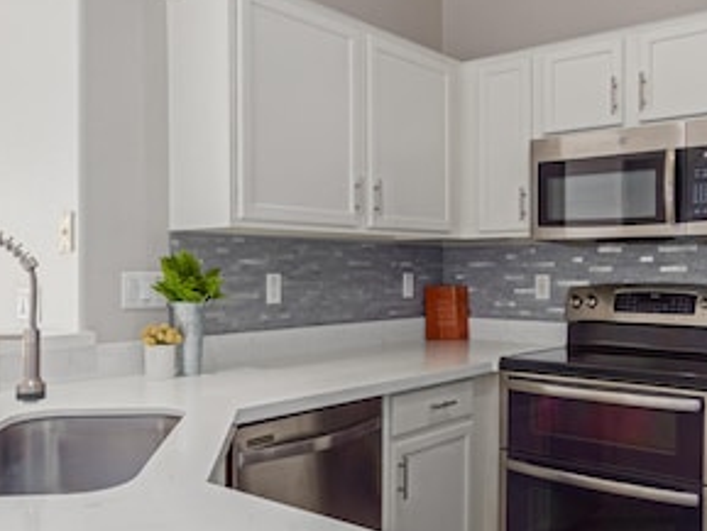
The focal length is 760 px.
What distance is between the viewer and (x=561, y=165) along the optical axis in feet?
9.56

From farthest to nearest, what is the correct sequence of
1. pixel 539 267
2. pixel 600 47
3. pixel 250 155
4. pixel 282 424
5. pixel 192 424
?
pixel 539 267 → pixel 600 47 → pixel 250 155 → pixel 282 424 → pixel 192 424

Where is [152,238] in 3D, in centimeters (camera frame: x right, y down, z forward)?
(-65, -9, 254)

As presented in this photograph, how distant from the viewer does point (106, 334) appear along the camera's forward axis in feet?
7.93

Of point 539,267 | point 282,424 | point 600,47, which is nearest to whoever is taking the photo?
point 282,424

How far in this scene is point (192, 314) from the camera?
241 cm

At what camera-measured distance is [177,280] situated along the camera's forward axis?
8.00 feet

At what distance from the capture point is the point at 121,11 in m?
2.48

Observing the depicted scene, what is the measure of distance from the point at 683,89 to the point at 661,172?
304 mm

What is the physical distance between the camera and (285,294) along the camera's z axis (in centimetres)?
296

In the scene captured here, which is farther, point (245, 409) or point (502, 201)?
point (502, 201)

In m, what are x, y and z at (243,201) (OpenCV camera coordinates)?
(-0.33, -0.19, 2.37)

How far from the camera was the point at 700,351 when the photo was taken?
110 inches

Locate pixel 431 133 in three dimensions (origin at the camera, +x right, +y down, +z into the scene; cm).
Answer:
(32, -54, 313)

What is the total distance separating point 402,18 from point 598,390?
2.07m

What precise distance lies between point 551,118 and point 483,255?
0.82 m

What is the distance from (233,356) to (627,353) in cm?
151

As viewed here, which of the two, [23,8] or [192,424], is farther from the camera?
[23,8]

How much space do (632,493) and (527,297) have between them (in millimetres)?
1212

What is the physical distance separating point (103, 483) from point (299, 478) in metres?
0.51

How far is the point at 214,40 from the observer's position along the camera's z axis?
7.95ft

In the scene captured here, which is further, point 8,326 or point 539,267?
point 539,267

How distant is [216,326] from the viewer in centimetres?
270
